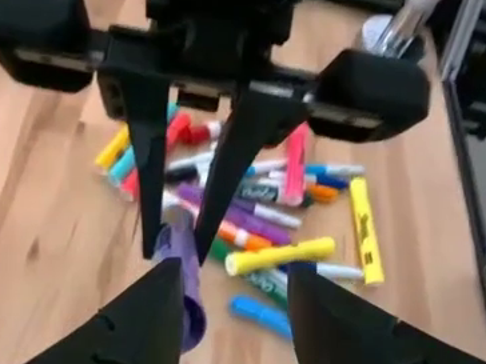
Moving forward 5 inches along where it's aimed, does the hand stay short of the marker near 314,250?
Yes.
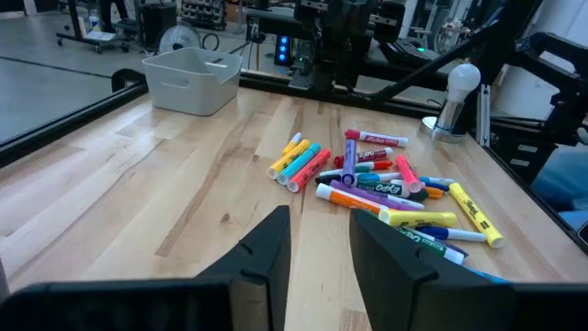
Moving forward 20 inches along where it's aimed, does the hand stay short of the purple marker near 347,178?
No.
